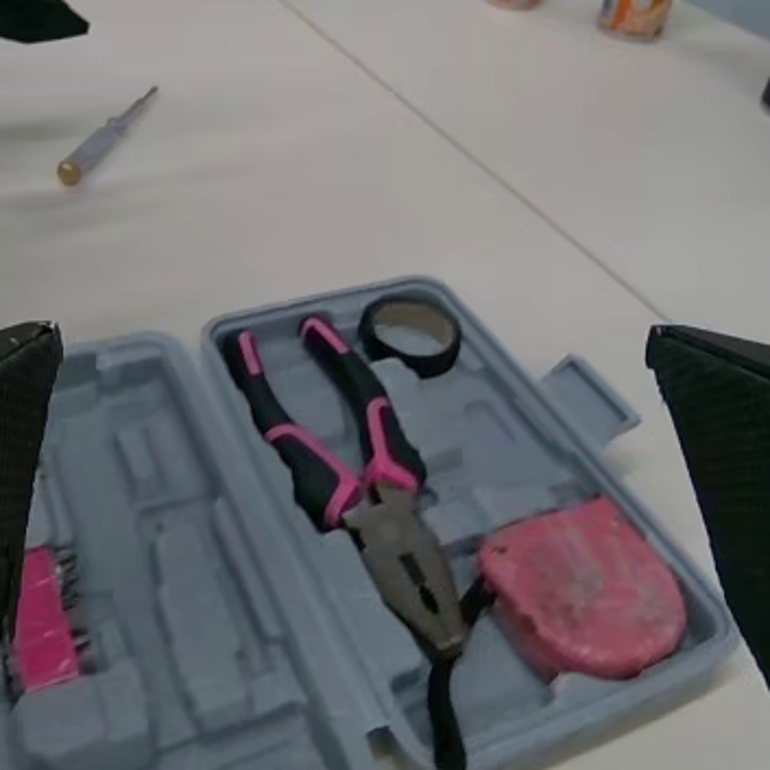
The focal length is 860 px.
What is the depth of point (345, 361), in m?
0.34
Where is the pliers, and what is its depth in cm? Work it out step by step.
Position in the image: (371, 504)
Opposite edges: (308, 514), (417, 454)
Span in pixels = √((417 − 308)² + (514 − 454)²) = 124 px
Real span ≈ 4.5 cm
Distance = focal length × real span ÷ span in pixels = 860 × 4.5 ÷ 124 = 31.2 cm
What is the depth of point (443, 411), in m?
0.34
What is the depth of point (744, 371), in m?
0.08
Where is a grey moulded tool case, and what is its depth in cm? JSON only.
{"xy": [247, 664], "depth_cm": 25.0}
